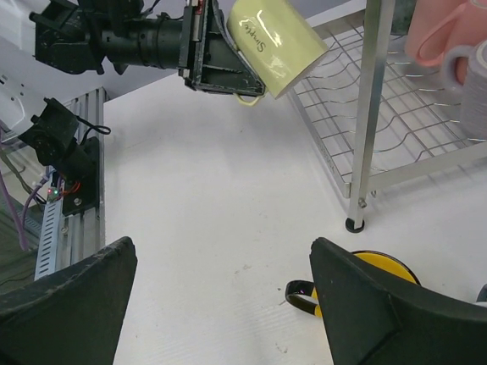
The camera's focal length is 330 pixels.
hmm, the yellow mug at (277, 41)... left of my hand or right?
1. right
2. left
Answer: 1
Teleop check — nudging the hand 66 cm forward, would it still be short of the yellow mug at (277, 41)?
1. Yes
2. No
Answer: 2
